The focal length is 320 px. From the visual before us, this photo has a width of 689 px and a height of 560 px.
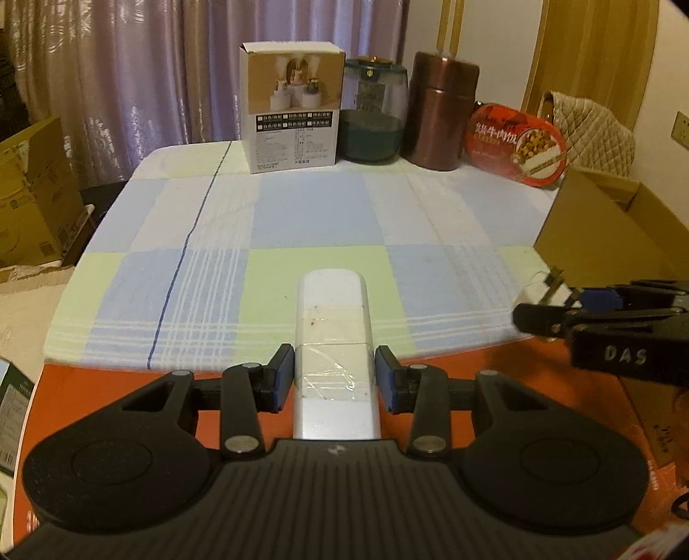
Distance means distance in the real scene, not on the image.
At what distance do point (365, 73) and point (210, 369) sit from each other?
16.73 inches

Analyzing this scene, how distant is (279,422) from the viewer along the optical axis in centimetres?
20.9

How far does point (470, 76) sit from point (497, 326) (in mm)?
392

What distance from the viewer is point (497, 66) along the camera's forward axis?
23.67 inches

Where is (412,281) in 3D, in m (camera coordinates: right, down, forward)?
(0.077, 0.007, 0.321)

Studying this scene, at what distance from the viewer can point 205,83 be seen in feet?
3.49

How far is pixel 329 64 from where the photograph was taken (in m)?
0.37

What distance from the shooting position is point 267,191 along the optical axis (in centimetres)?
42.1

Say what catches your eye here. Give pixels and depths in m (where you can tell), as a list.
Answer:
- brown metal canister (444, 116): 0.455 m
- dark green glass jar (373, 116)
- red food package (517, 147): 0.496 m
- counter (319, 224): 0.376 m
- white product box (293, 108): 0.401 m
- open cardboard box (603, 228): 0.255 m

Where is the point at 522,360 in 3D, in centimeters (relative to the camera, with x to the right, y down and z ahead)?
(17.4, 8.1, 25.8)

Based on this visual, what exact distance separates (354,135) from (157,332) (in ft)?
1.27

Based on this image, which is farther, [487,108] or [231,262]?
[487,108]

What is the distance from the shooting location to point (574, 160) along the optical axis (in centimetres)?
58.1

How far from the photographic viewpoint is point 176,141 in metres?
1.25

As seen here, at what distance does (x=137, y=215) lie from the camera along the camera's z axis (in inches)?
14.44

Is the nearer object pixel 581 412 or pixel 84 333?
pixel 581 412

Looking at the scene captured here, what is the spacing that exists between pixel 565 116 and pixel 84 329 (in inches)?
34.83

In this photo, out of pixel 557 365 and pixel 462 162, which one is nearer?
pixel 557 365
